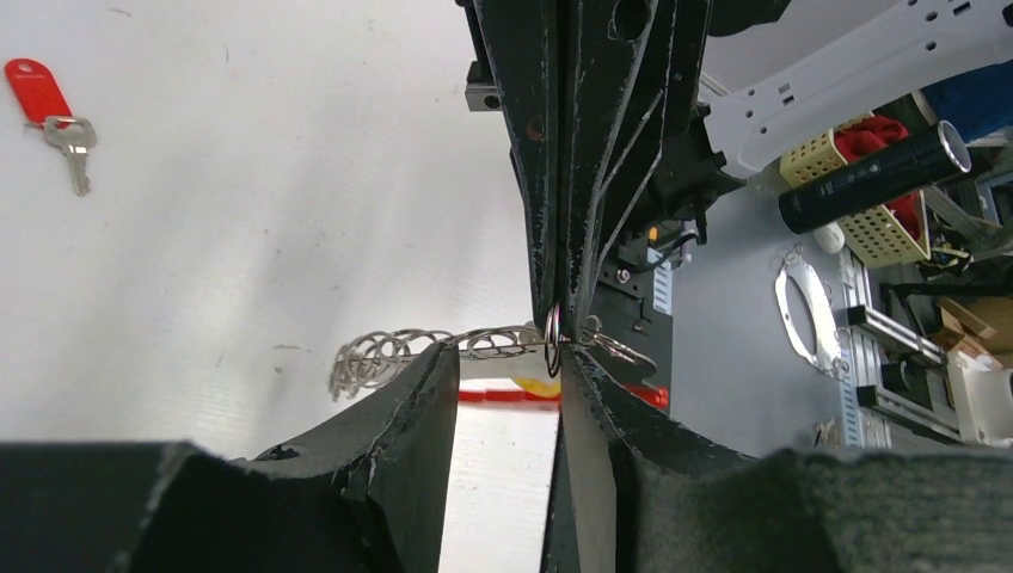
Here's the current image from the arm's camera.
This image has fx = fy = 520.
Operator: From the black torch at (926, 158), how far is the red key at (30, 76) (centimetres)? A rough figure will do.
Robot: 86 cm
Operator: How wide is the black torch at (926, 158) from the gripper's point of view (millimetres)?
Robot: 65 mm
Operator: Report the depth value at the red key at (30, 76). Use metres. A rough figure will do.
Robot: 0.32 m
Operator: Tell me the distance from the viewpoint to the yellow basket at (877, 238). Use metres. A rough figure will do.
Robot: 0.82 m
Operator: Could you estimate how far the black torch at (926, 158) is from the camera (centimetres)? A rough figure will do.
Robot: 63 cm
